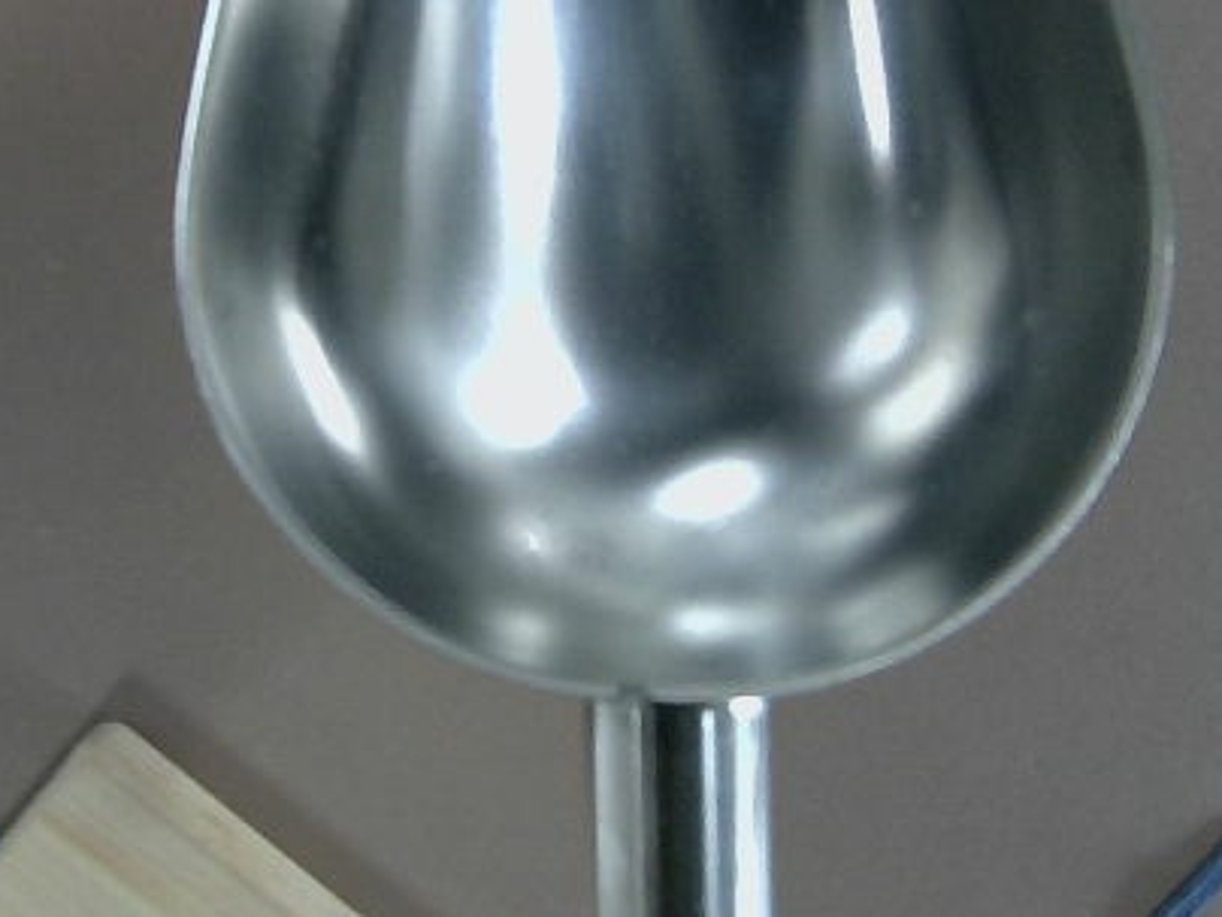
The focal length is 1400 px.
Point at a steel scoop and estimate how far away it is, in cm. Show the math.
Position in the image: (676, 177)
Opposite edges: (201, 387), (1147, 387)
Apparent span = 1147 - 201 = 946 px
Actual span ≈ 9.8 cm
Distance = focal length × actual span / apparent span = 1400 × 9.8 / 946 = 14.5 cm
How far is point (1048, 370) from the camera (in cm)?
13.6
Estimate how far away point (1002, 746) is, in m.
0.302
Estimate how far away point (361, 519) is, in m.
0.134
